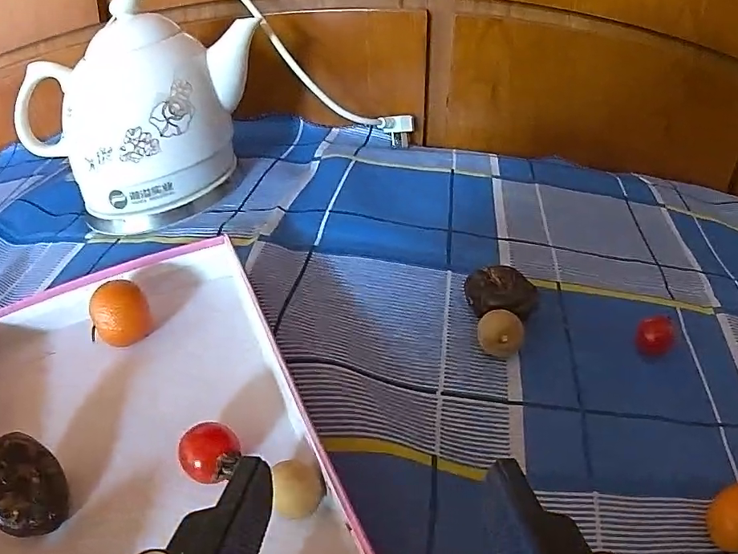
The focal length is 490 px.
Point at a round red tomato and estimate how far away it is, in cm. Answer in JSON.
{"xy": [208, 451], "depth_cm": 19.4}
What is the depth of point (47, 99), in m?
0.50
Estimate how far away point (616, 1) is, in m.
0.36
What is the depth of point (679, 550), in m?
0.18
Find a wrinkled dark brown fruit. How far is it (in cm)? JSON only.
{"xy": [20, 486], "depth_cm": 16.9}
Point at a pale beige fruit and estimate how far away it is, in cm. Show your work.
Location: (298, 487)
Opposite edges: (297, 457), (301, 518)
Size in pixels = sqrt((301 - 297)^2 + (518 - 457)^2) = 61 px
Physical size: about 2.5 cm
Depth = focal length * physical size / size in pixels = 490 * 2.5 / 61 = 20.1 cm
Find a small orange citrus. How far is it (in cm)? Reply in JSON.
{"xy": [120, 313], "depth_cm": 24.9}
